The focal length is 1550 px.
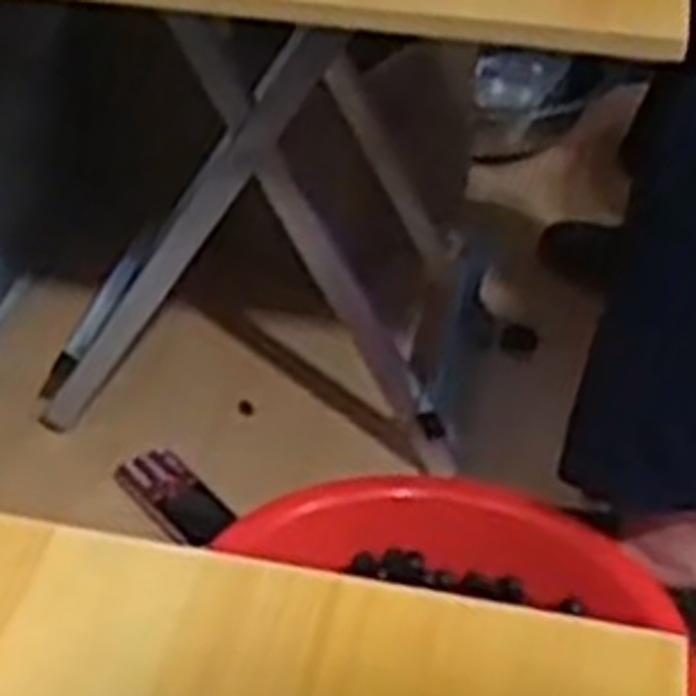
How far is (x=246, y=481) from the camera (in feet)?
4.776

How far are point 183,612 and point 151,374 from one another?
0.964 metres

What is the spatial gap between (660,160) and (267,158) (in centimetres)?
29.9

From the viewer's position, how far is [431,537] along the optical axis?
1188 mm

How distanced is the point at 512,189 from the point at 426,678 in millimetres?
1465

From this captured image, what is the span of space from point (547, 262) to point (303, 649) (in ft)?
4.228

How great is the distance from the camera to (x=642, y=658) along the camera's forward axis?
49.5cm

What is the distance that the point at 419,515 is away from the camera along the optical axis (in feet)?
3.884

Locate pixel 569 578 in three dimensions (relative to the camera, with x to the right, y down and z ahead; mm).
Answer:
(160, 168, 1168)

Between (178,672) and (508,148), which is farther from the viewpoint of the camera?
(508,148)

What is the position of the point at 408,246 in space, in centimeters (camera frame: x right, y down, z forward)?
(6.0, -10.2, 156.8)

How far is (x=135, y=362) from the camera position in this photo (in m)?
1.440

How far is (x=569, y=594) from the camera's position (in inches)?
46.02

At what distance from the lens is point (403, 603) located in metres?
0.509

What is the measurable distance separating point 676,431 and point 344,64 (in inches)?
17.45

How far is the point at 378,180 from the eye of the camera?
1507 mm

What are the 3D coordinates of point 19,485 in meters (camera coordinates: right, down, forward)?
(-0.300, 0.126, 1.405)

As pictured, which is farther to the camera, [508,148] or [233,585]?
[508,148]

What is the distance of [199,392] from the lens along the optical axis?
1452mm

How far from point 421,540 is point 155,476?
0.279 meters
